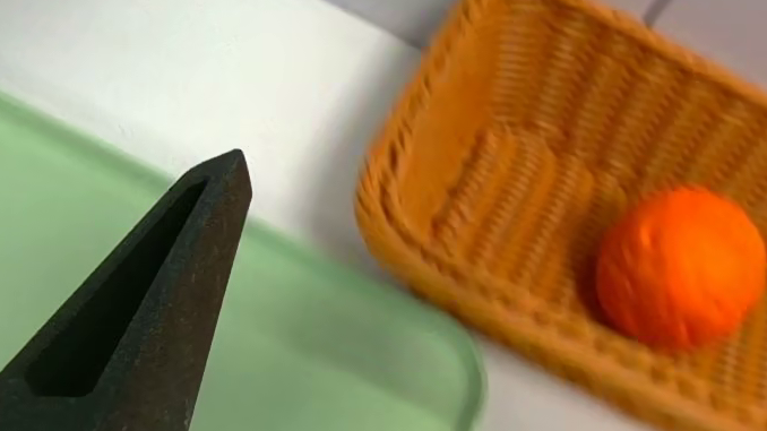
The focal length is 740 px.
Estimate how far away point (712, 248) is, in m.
0.316
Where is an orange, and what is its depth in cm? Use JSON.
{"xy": [680, 267], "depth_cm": 31.4}
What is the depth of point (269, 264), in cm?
33.2
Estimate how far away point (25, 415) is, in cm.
6.9
